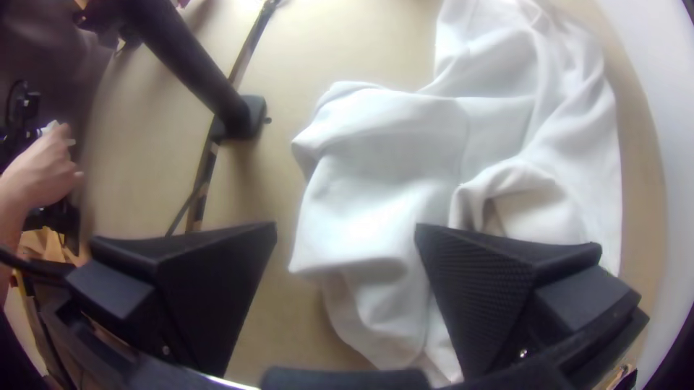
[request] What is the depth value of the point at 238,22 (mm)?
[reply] 268 mm
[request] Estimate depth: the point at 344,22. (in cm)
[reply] 24.9 cm
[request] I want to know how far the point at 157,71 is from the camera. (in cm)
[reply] 25.8 cm
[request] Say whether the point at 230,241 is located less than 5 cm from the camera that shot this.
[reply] No
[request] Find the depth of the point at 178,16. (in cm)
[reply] 10.4 cm
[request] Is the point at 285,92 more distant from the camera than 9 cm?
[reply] Yes
